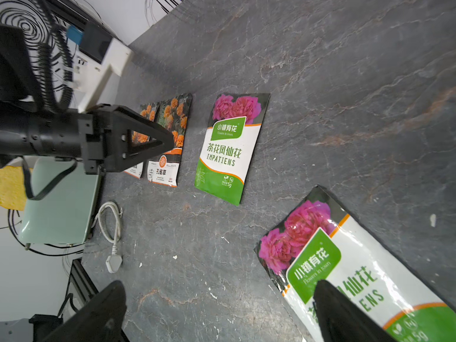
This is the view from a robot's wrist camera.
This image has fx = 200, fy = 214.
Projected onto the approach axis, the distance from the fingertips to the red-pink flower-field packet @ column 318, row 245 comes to 3.4 in.
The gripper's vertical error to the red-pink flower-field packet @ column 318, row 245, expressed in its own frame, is 2.2 in down.
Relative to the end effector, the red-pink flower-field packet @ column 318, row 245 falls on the right.
